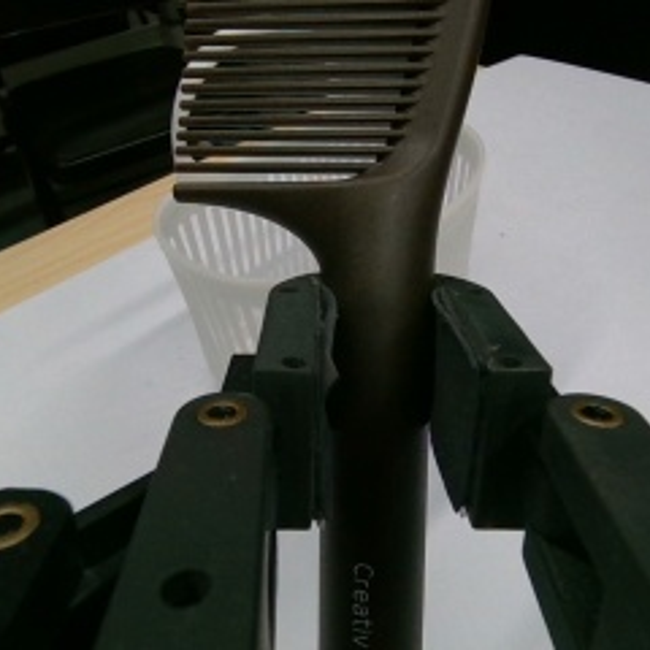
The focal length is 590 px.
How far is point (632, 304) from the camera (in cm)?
30.3
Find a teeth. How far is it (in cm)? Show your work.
Location: (304, 71)
Edges: (182, 89), (421, 89)
Apparent size = 421 - 182 = 239 px
True size ≈ 4.1 cm
Depth = focal length · true size / apparent size = 590 · 4.1 / 239 = 10.1 cm
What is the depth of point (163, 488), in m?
0.062
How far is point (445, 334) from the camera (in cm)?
9.4
